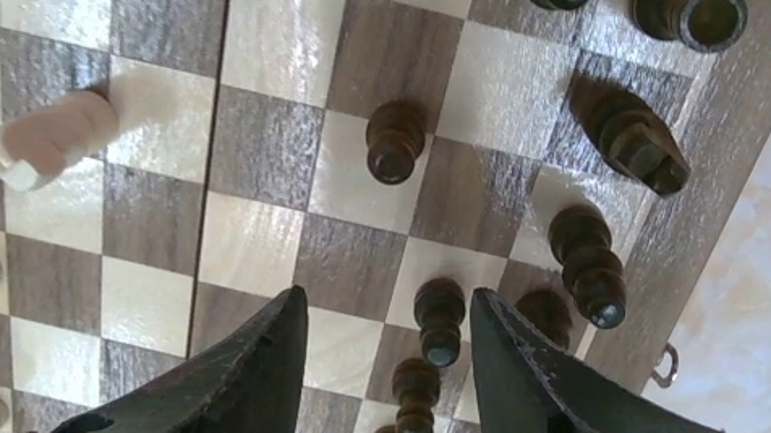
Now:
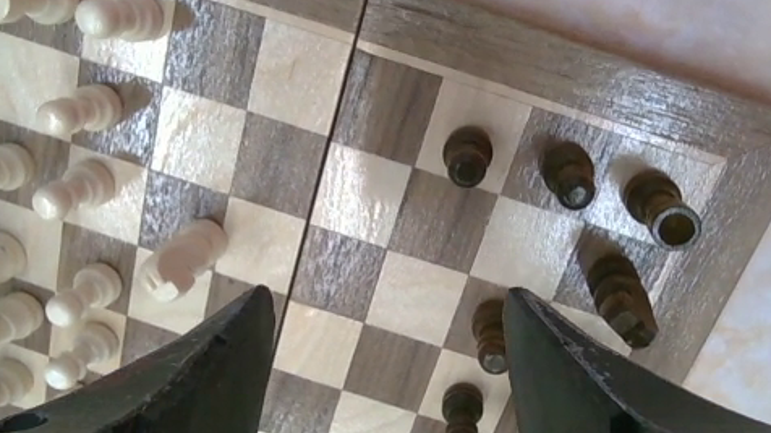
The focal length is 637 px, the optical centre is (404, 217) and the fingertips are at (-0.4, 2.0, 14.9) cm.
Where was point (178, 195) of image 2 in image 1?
[45, 60]
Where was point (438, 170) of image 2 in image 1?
out of view
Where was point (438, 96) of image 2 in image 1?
out of view
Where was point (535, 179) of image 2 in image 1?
out of view
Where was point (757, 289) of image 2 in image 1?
out of view
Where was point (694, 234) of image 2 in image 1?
[736, 25]
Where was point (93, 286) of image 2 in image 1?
out of view
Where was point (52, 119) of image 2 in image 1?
out of view
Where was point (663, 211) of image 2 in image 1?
[691, 0]
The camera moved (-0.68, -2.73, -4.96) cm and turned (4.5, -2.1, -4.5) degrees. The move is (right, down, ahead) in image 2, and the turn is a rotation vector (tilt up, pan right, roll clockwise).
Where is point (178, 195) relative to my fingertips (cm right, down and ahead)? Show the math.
Same point in image 1: (45, 60)
Lens distortion: small
Without the rotation = (45, 60) rotated by (-4.5, 2.1, 4.5) degrees = (92, 89)
Shift in y = 89 - 195 = -106 px
Pixels from centre = 89 - 217 = -128 px
Depth = (focal length * move down - pixels from centre * move ahead) / shift = (637 * (-2.73) - (-128) * (-4.96)) / (-106) = (-1739.01 - 634.88) / (-106) = -2373.89 / (-106) = 22.4 cm
Right of the camera = (x - centre x) * depth / focal length = (178 - 404) * 22.4 / 637 = -7.9 cm
Down from the camera = (y - centre y) * depth / focal length = (195 - 217) * 22.4 / 637 = -0.8 cm
Offset = (right, down, depth) - fingertips = (-7.9, -0.8, 22.4) - (-0.4, 2.0, 14.9) = (-7.5, -2.8, 7.5) cm
Would closing now pinch that exact spot? no
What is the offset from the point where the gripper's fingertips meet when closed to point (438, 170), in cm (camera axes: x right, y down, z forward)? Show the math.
Same point in image 1: out of view, so can't triangulate
Depth by eye: about 20.8 cm
Right of the camera = (x - centre x) * depth / focal length = (438 - 404) * 20.8 / 637 = 1.1 cm
Down from the camera = (y - centre y) * depth / focal length = (170 - 217) * 20.8 / 637 = -1.5 cm
Offset = (right, down, depth) - fingertips = (1.1, -1.5, 20.8) - (-0.4, 2.0, 14.9) = (1.5, -3.5, 5.9) cm
Would closing now pinch that exact spot? no
